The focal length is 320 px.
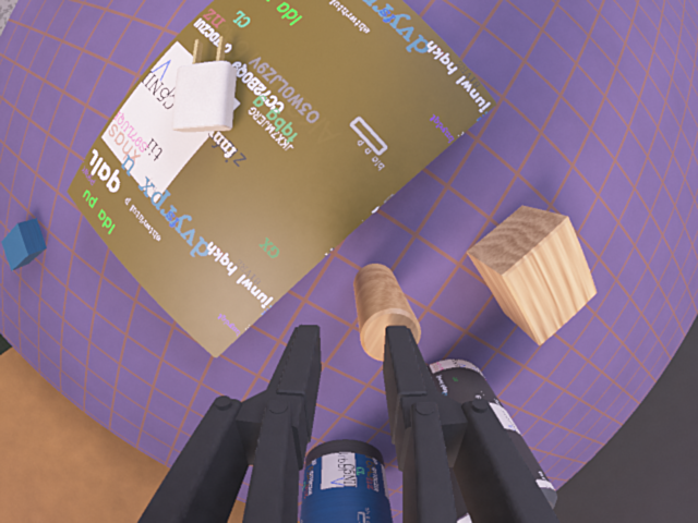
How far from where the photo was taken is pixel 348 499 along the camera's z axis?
17.0 centimetres

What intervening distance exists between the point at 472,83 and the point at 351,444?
259 mm

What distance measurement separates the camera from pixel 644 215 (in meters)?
0.184

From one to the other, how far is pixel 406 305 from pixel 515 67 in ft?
0.546

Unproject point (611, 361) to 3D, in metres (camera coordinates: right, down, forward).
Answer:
(0.256, 0.097, 0.223)

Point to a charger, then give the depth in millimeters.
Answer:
[204, 93], 115 millimeters

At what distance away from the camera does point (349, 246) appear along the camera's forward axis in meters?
0.185

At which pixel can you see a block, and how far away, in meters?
(534, 270), 0.140 meters

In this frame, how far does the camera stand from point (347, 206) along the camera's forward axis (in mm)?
149

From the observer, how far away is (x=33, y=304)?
0.621 ft

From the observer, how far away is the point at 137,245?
150 millimetres

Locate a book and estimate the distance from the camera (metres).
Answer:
[281, 157], 0.142 metres

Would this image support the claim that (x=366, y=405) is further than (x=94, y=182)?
Yes

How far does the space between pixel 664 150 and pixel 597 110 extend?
0.335 ft

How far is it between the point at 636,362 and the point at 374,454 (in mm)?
293

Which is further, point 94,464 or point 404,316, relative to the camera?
point 94,464

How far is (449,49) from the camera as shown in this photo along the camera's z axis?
0.421 ft

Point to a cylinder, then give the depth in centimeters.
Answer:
(381,307), 12.7 centimeters

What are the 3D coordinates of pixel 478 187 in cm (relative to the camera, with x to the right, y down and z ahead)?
(7.8, -4.5, 17.7)

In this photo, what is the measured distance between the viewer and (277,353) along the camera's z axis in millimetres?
203

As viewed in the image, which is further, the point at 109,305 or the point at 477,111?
the point at 109,305
